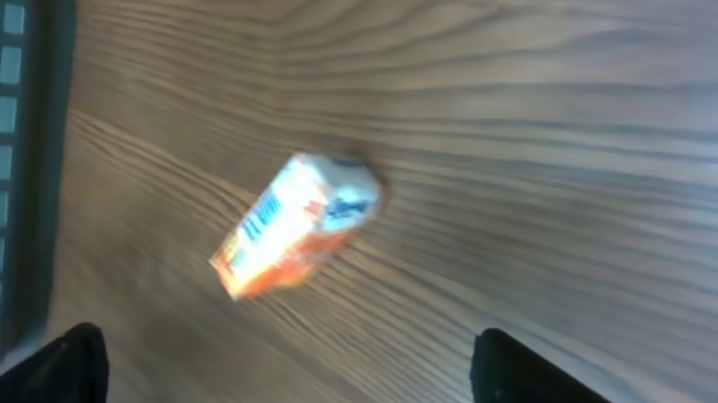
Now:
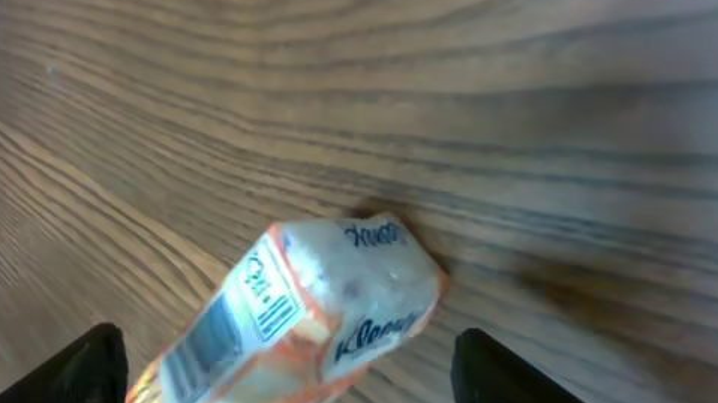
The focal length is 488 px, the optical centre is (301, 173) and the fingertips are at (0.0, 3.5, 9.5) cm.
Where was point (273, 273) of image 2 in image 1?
[295, 177]
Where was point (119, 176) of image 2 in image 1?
[185, 147]
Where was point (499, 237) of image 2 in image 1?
[414, 166]
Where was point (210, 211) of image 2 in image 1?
[250, 166]
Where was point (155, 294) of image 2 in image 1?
[214, 221]
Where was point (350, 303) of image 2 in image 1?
[330, 188]
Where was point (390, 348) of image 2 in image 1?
[358, 223]
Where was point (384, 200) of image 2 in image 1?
[352, 150]
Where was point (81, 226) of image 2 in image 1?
[156, 182]
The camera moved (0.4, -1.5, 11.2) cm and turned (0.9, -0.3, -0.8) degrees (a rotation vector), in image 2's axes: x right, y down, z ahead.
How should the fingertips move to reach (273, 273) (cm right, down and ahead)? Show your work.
Same point in image 1: (295, 177)
Lens distortion: small
With the camera's turn undone = (295, 177) rotated by (-0.9, 0.3, 0.8) degrees = (297, 185)
Parallax in y = 185 - 273 = -88 px
Pixels from centre = 185 - 173 = 12 px
Depth = (focal length · move down - pixels from centre · move ahead) / parallax = (488 · (-1.5) - 12 · 11.2) / (-88) = (-732 - 134.4) / (-88) = -866.4 / (-88) = 9.8 cm
Right of the camera = (x - centre x) · depth / focal length = (273 - 301) · 9.8 / 488 = -0.6 cm
Down from the camera = (y - centre y) · depth / focal length = (273 - 173) · 9.8 / 488 = 2.0 cm
Offset = (right, down, depth) - fingertips = (-0.6, 2.0, 9.8) - (0.0, 3.5, 9.5) = (-0.6, -1.5, 0.3) cm
Between the fingers? maybe
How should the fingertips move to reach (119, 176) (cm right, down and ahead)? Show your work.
Same point in image 1: (185, 147)
Lens distortion: small
With the camera's turn undone = (185, 147) rotated by (-0.9, 0.3, 0.8) degrees = (188, 153)
Parallax in x = 188 - 119 = 69 px
Pixels from centre = 188 - 301 = -113 px
Depth = (focal length · move right - pixels from centre · move ahead) / parallax = (488 · 0.4 - (-113) · 11.2) / 69 = (195.2 - (-1265.6)) / 69 = 1460.8 / 69 = 21.2 cm
Right of the camera = (x - centre x) · depth / focal length = (119 - 301) · 21.2 / 488 = -7.9 cm
Down from the camera = (y - centre y) · depth / focal length = (176 - 173) · 21.2 / 488 = 0.1 cm
Offset = (right, down, depth) - fingertips = (-7.9, 0.1, 21.2) - (0.0, 3.5, 9.5) = (-7.9, -3.4, 11.7) cm
Between the fingers? no
